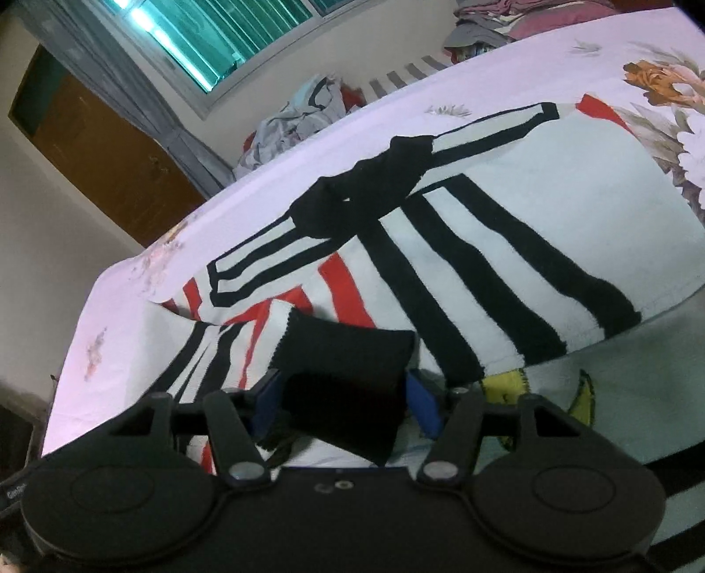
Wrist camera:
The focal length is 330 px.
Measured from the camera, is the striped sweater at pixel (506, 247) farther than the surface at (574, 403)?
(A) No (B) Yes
(B)

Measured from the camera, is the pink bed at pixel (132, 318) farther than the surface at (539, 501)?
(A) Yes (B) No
(A)

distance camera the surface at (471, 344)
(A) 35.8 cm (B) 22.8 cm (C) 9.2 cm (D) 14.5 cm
(D)

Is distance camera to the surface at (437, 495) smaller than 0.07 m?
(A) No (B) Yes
(B)

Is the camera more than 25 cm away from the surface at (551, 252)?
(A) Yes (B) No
(B)

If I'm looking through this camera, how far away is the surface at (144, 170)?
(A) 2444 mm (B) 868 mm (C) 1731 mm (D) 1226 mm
(C)

